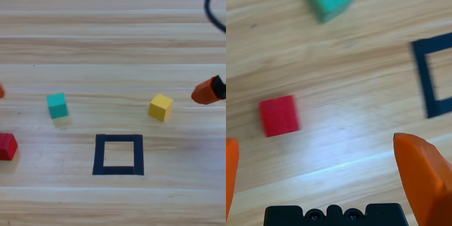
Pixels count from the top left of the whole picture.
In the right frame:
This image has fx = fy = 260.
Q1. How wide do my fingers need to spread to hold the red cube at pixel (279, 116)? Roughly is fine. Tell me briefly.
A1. The red cube at pixel (279, 116) has a width of 4 centimetres.

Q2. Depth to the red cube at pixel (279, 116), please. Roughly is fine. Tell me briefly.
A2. The red cube at pixel (279, 116) sits 28 centimetres from the camera.

